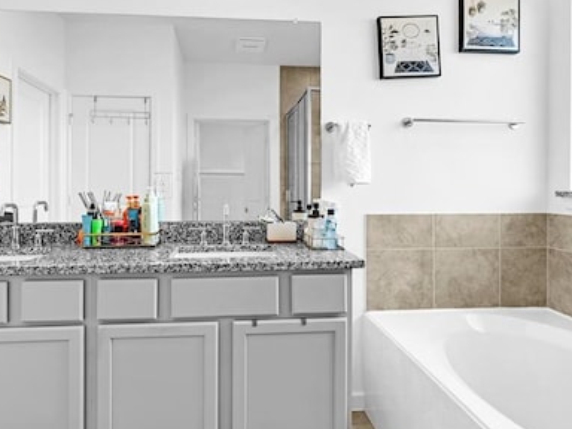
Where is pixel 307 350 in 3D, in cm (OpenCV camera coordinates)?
(8, 50, 205)

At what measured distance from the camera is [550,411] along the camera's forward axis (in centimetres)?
225

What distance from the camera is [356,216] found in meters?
2.73

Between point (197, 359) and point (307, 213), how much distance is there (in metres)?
0.93

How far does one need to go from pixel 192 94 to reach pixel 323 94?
0.64m

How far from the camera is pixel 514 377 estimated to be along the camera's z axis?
2365 mm

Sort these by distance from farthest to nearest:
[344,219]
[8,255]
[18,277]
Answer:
[344,219]
[8,255]
[18,277]

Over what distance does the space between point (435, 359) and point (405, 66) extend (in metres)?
1.40

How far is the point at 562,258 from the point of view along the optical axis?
2.74 metres

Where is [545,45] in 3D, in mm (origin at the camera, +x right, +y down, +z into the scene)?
(1321, -863, 2809)

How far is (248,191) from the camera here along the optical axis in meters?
2.61

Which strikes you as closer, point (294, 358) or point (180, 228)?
point (294, 358)

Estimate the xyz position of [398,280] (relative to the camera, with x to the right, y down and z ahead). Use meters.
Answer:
(0.56, 0.33, 2.77)

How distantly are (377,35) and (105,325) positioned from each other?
183 cm

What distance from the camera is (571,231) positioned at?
267 cm

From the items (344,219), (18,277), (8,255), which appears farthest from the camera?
(344,219)

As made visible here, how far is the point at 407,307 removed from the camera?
2791 millimetres

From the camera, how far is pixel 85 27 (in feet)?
8.13

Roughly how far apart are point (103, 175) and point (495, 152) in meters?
1.94

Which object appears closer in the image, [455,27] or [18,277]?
[18,277]

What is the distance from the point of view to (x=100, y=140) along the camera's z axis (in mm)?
2486

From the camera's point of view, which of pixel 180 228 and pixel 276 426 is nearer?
pixel 276 426

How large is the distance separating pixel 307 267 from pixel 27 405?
1.09m
